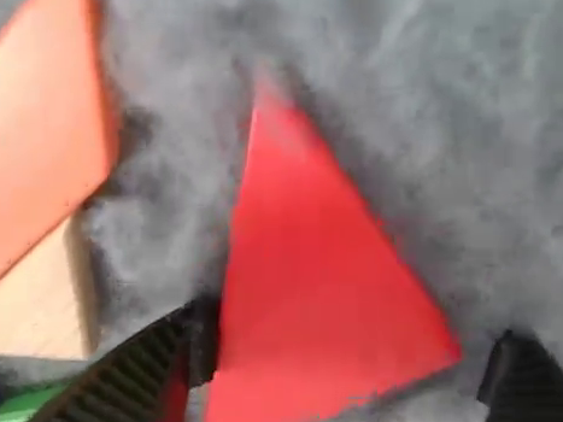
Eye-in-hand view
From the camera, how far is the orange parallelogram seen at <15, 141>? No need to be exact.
about 9 centimeters
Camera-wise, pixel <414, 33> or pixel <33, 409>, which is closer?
pixel <414, 33>
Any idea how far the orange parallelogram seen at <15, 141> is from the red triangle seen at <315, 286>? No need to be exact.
about 6 centimeters
